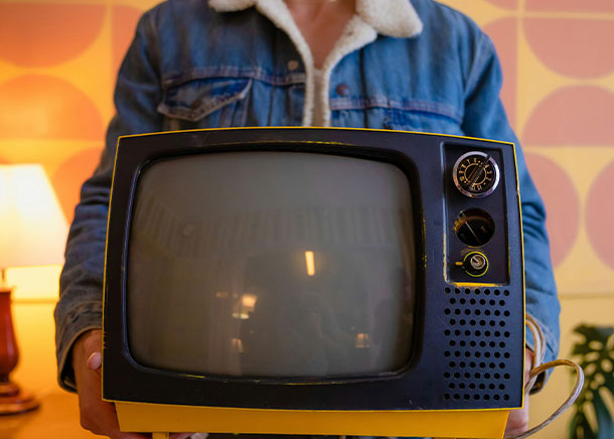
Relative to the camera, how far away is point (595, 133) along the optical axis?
5.76 feet

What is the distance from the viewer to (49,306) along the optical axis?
1.65m

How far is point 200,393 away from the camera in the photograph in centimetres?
54

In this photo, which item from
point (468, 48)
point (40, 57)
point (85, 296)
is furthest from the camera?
point (40, 57)

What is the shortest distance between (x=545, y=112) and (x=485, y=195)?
1316 mm

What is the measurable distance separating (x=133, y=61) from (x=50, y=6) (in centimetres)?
97

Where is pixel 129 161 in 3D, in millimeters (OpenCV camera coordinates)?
(-155, -51, 558)

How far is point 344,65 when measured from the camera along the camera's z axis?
79 centimetres

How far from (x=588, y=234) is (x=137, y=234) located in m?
1.52

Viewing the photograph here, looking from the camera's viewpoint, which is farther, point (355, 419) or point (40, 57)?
point (40, 57)

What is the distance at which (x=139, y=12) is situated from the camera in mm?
1636

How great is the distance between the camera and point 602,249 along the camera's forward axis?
177 centimetres

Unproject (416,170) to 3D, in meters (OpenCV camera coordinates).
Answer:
(0.09, -0.04, 0.55)

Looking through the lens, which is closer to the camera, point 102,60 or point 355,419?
point 355,419

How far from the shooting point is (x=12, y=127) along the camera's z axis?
1.62 m

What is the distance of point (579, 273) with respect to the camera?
177 cm

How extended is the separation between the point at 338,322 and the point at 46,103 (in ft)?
4.37

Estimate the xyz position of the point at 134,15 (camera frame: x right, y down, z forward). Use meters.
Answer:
(-0.44, -0.52, 1.63)

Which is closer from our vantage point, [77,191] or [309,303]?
[309,303]

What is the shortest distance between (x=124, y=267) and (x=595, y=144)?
5.10 ft

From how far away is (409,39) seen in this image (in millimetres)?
813

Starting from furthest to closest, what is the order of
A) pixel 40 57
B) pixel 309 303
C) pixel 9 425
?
pixel 40 57
pixel 9 425
pixel 309 303

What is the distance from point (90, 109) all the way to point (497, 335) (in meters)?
1.36
